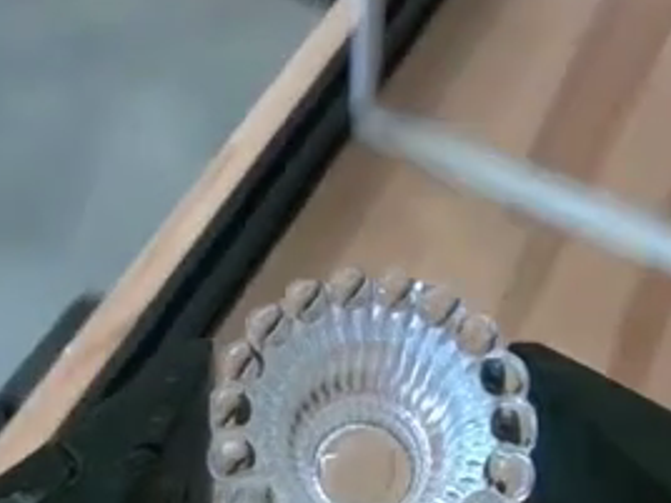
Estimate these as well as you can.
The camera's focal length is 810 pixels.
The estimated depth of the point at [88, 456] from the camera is 0.072 metres.
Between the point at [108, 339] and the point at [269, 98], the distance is 0.125 metres.
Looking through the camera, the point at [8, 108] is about 1.484 metres away.
